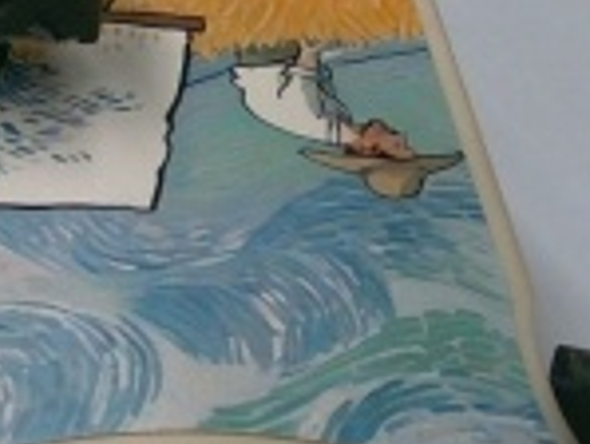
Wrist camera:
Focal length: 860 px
sensor-to-surface at column 192, row 370 distance: 8.3 cm
point-to-point distance the surface at column 568, row 251–the surface at column 298, row 402: 15.4 cm
the case at column 184, row 299 / the surface at column 172, row 212 distance: 1.2 cm
